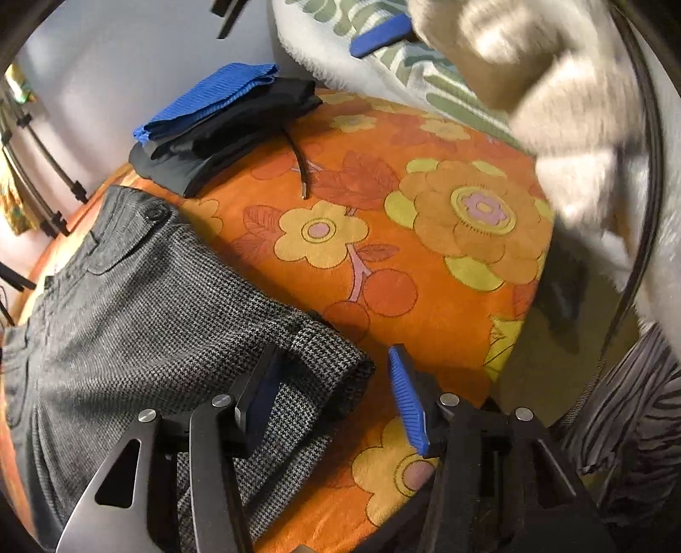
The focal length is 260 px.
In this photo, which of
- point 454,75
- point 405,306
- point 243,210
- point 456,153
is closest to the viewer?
point 405,306

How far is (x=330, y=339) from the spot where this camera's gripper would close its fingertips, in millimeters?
18

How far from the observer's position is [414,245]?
0.179 meters

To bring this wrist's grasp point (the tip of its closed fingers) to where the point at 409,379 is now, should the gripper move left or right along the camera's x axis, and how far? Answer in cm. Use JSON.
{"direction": "right", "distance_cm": 2.7}

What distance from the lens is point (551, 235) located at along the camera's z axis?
17.7cm

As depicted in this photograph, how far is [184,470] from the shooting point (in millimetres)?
85

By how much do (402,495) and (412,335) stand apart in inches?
3.62

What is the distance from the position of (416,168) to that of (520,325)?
0.562 feet

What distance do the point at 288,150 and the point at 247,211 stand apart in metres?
0.105

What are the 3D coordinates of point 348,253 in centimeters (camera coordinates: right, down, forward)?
(0.8, -2.0, 17.9)

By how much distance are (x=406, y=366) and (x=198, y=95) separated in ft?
1.376

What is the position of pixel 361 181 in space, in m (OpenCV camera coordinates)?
(0.023, -0.090, 0.222)

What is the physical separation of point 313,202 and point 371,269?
0.081 metres

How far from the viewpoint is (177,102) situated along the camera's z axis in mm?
269

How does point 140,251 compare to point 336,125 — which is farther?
point 336,125

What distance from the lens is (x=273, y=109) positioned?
253 mm

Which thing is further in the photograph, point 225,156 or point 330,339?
point 225,156

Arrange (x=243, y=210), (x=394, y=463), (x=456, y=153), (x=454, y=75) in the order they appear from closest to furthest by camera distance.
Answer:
(x=394, y=463) < (x=243, y=210) < (x=456, y=153) < (x=454, y=75)

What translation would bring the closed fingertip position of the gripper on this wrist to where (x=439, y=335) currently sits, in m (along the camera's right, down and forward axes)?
(0.061, -0.003, 0.012)

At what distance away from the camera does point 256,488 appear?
0.304 ft

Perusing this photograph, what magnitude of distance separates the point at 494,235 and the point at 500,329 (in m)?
0.082

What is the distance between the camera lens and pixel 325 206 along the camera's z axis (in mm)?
207

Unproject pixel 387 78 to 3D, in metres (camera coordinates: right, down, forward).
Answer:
(0.091, -0.361, 0.355)

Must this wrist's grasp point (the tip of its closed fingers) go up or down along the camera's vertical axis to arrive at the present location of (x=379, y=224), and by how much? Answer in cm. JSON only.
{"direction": "up", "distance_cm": 7.8}

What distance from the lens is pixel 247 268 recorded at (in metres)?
0.180

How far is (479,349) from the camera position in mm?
135

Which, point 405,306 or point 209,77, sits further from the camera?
point 209,77
